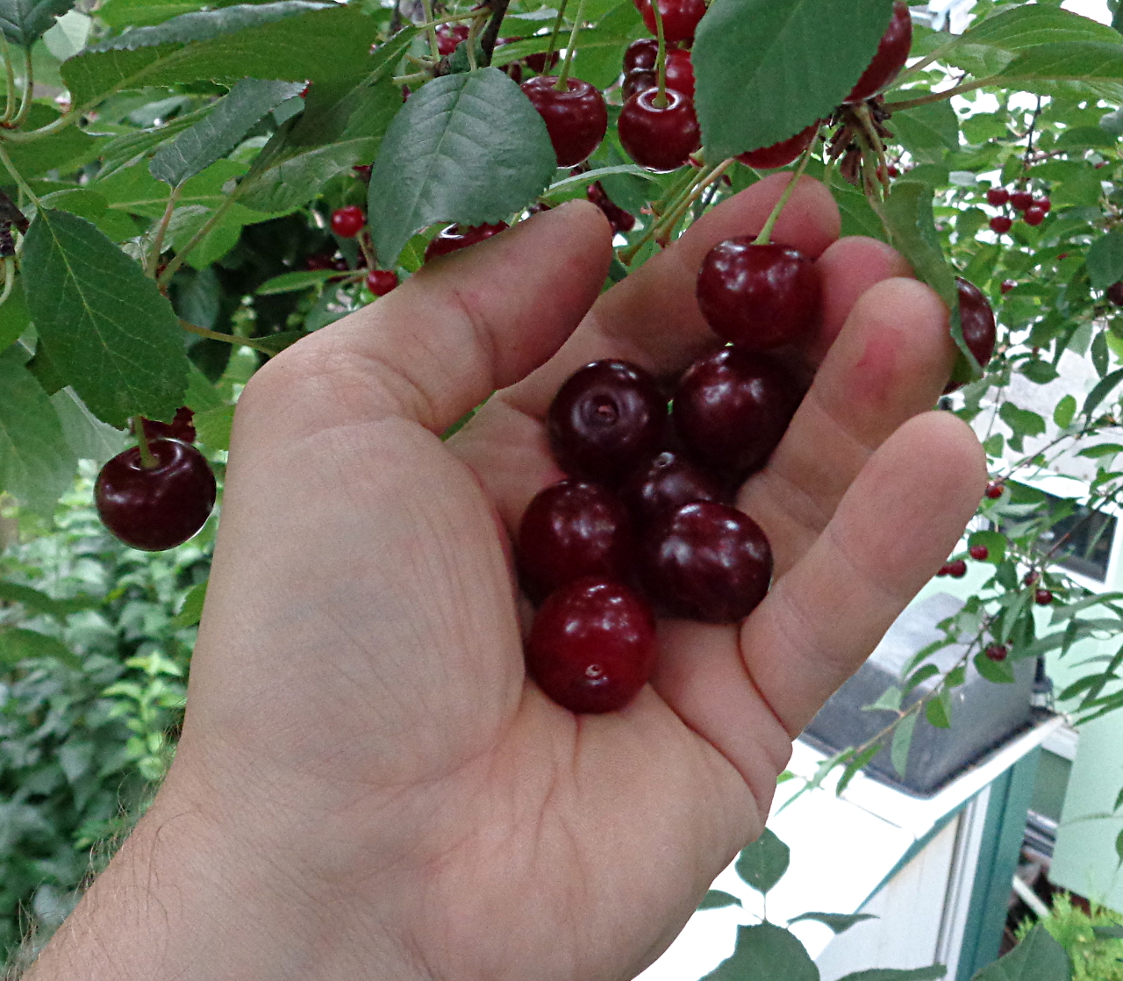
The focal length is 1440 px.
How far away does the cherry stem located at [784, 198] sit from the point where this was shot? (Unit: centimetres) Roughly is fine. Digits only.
22
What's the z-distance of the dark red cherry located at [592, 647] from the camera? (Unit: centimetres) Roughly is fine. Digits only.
23
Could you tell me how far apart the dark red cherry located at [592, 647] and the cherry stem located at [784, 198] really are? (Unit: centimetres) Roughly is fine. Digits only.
8
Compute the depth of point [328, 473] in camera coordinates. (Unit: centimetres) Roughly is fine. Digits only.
22
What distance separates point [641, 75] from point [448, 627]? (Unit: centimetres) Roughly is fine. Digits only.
10
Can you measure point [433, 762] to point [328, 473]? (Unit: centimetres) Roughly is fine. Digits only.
5
